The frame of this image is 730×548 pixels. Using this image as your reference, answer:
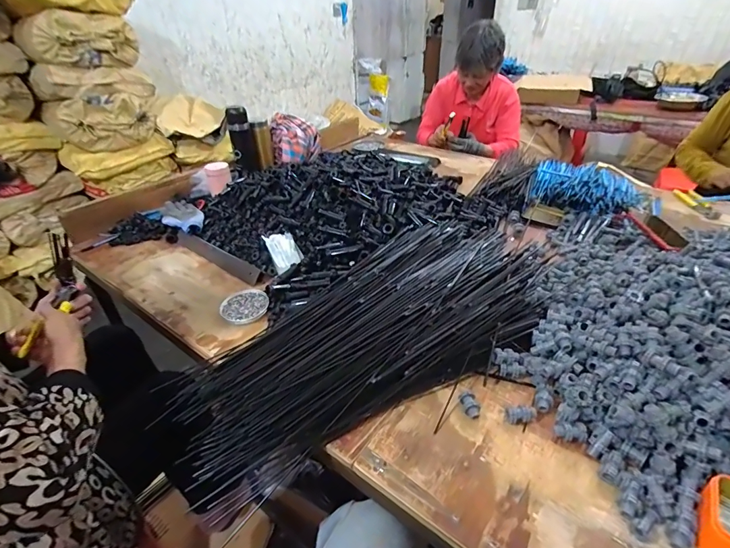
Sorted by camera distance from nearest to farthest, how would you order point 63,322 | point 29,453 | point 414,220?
point 29,453 → point 63,322 → point 414,220

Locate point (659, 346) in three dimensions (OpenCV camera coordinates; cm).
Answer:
(39.4, 9.7, 51.6)

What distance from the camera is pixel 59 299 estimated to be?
69.7 cm

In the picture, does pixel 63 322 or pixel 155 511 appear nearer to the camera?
pixel 63 322

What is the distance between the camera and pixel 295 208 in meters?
0.937

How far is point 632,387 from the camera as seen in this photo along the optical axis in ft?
1.580

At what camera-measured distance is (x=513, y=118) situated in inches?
61.86

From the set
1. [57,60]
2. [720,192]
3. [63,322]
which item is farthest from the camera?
[57,60]

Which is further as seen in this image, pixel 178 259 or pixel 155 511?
pixel 155 511

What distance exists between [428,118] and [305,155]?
0.674 meters

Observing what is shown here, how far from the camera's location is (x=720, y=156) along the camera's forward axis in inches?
44.65

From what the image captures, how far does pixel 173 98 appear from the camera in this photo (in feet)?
6.922

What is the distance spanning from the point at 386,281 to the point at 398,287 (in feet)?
0.087

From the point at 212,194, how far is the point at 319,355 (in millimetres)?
744

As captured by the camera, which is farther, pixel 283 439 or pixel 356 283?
pixel 356 283

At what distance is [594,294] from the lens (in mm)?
621

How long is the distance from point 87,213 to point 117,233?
0.339 feet

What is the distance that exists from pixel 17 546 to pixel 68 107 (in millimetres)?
1828

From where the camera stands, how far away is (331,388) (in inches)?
20.60

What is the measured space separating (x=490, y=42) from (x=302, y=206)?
959 mm

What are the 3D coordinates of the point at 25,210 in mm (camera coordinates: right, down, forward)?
(-1523, -283, 1731)

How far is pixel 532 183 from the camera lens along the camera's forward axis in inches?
42.40

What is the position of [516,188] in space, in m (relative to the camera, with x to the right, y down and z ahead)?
(0.409, -0.231, 1.042)
